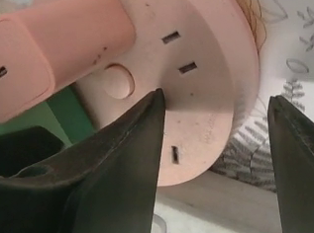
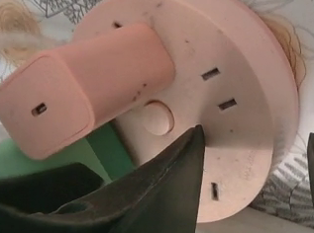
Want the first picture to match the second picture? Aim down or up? up
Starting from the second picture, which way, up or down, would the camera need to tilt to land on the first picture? down
